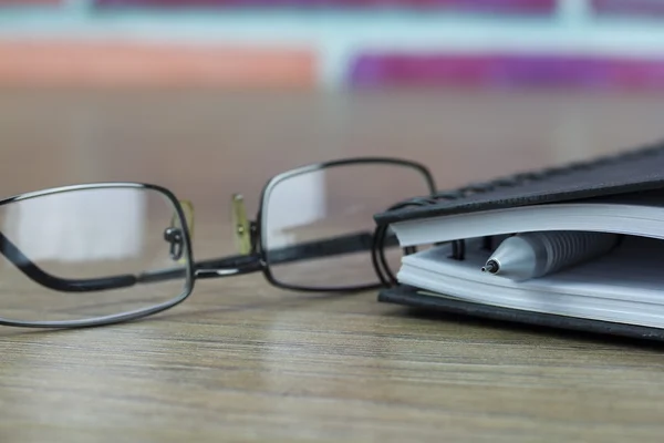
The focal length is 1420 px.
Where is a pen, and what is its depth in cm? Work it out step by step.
Position in the image: (547, 253)
Edges: (481, 268), (619, 238)
Size in pixels = √((619 − 481)² + (268 − 238)²) = 141 px
Actual size ≈ 3.4 cm
Depth = focal length × actual size ÷ size in pixels = 1420 × 3.4 ÷ 141 = 34.2 cm
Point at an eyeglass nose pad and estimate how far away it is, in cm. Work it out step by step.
Position in the image: (240, 225)
Edges: (236, 194), (245, 254)
Size in pixels = √((245 − 236)² + (254 − 194)²) = 61 px
Actual size ≈ 1.7 cm
Depth = focal length × actual size ÷ size in pixels = 1420 × 1.7 ÷ 61 = 39.6 cm
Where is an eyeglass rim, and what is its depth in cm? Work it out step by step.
Position in the image: (309, 170)
Edges: (260, 263), (404, 158)
Size in pixels = √((404 − 260)² + (263 − 158)²) = 178 px
Actual size ≈ 5.0 cm
Depth = focal length × actual size ÷ size in pixels = 1420 × 5.0 ÷ 178 = 39.9 cm
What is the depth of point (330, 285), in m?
0.401
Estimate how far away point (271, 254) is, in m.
0.407
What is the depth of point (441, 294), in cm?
35.8
